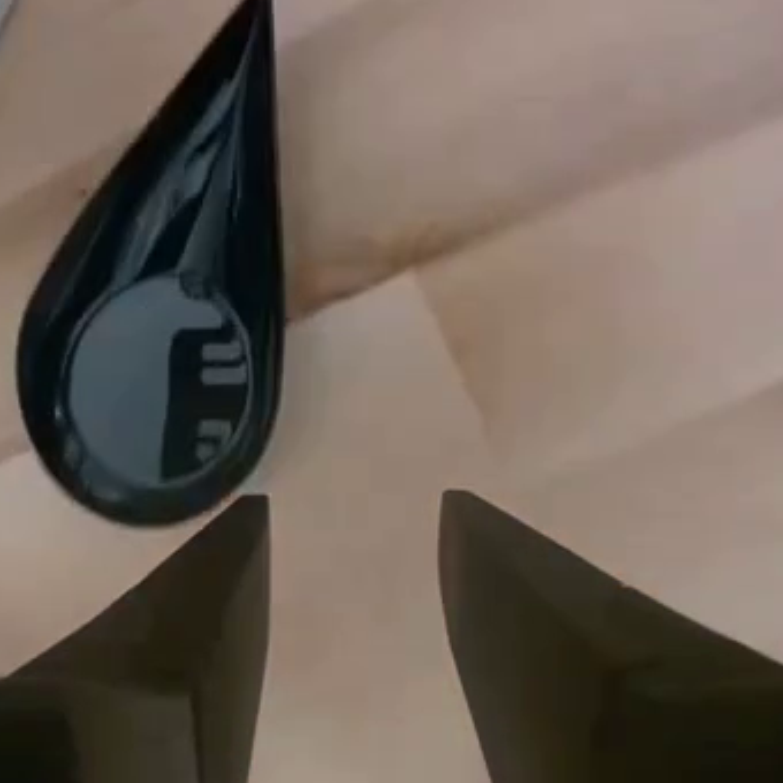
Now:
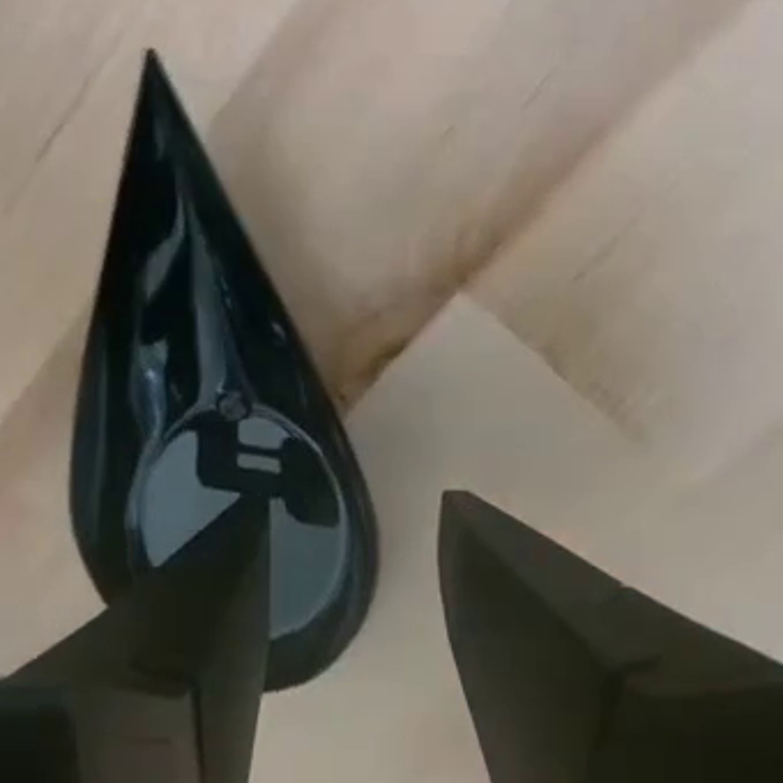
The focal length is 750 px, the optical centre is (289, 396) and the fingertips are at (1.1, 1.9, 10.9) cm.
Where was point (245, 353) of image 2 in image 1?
[230, 247]
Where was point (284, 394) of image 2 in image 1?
[243, 293]
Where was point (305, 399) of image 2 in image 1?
[262, 298]
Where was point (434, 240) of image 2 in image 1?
[406, 223]
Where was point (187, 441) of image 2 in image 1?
[147, 294]
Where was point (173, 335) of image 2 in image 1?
[179, 207]
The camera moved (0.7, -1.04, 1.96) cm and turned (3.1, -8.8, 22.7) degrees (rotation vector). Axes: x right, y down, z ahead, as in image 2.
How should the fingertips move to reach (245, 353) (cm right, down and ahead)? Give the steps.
Same point in image 1: (230, 247)
Lens distortion: small
Corrected for the turn = (230, 247) rotated by (-3.1, 8.8, -22.7) degrees = (298, 300)
Disparity in x = 298 - 245 = 53 px
Pixels from centre = 298 - 289 = 9 px
Depth = (focal length * move right - pixels from centre * move ahead) / disparity = (750 * 0.7 - 9 * 1.96) / 53 = (525 - 17.64) / 53 = 507.36 / 53 = 9.6 cm
Right of the camera = (x - centre x) * depth / focal length = (245 - 289) * 9.6 / 750 = -0.6 cm
Down from the camera = (y - centre y) * depth / focal length = (353 - 396) * 9.6 / 750 = -0.6 cm
Offset = (right, down, depth) - fingertips = (-0.6, -0.6, 9.6) - (1.1, 1.9, 10.9) = (-1.7, -2.5, -1.3) cm
Between the fingers? no
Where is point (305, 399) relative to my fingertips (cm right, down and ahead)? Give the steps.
Same point in image 1: (262, 298)
Lens distortion: small
Corrected for the turn = (262, 298) rotated by (-3.1, 8.8, -22.7) degrees = (347, 333)
Disparity in y = 333 - 399 = -66 px
Pixels from centre = 333 - 396 = -63 px
Depth = (focal length * move down - pixels from centre * move ahead) / disparity = (750 * (-1.04) - (-63) * 1.96) / (-66) = (-780 - (-123.48)) / (-66) = -656.52 / (-66) = 9.9 cm
Right of the camera = (x - centre x) * depth / focal length = (305 - 289) * 9.9 / 750 = 0.2 cm
Down from the camera = (y - centre y) * depth / focal length = (399 - 396) * 9.9 / 750 = 0.0 cm
Offset = (right, down, depth) - fingertips = (0.2, 0.0, 9.9) - (1.1, 1.9, 10.9) = (-0.9, -1.9, -1.0) cm
Between the fingers? no
